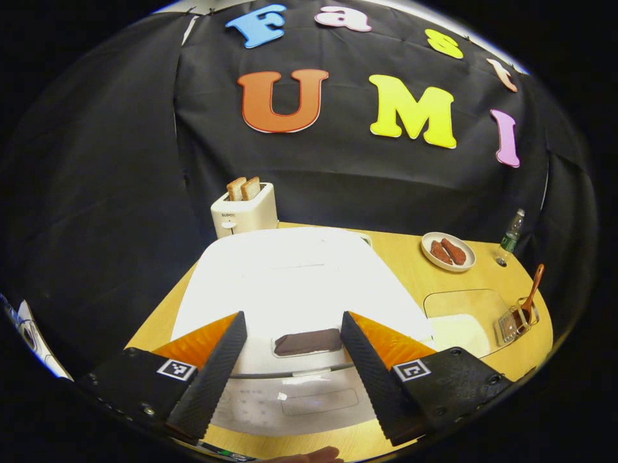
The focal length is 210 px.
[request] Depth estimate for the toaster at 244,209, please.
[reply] 42.8 cm
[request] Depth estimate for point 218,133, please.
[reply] 58.2 cm
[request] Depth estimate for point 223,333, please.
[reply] 11.1 cm
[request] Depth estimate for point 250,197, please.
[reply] 49.2 cm
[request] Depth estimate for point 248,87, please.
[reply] 51.0 cm
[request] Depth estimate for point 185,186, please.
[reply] 66.6 cm
